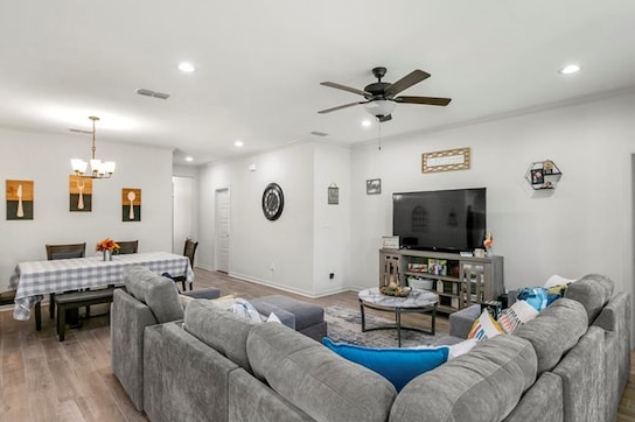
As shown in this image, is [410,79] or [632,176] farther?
[632,176]

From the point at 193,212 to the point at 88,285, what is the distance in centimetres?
498

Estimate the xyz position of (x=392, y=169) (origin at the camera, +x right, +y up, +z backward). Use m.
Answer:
(1.21, 0.66, -5.74)

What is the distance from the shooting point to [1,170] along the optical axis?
5234 mm

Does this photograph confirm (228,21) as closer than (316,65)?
Yes

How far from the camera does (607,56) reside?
9.27ft

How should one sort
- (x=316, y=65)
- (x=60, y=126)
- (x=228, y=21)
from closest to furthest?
1. (x=228, y=21)
2. (x=316, y=65)
3. (x=60, y=126)

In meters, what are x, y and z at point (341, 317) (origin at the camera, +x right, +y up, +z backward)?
(0.31, -1.38, -4.68)

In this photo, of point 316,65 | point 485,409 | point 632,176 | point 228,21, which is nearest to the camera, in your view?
point 485,409

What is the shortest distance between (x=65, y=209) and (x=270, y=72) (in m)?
4.45

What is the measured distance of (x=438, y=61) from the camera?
294cm

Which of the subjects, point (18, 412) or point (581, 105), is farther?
point (581, 105)

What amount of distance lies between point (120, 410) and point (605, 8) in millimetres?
4088

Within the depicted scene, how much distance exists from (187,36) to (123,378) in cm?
254

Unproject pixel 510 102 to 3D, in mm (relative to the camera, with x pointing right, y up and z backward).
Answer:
(2163, 1221, -3961)

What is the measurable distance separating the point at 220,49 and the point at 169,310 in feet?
6.36

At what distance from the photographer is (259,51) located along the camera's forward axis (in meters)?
2.81

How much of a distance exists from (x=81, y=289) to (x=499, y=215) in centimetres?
521

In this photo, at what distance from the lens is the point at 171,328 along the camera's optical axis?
2.10 metres

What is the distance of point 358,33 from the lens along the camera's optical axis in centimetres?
249

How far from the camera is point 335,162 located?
6.22 m

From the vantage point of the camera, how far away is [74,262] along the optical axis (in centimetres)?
457

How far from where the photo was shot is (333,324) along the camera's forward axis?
4.39 m
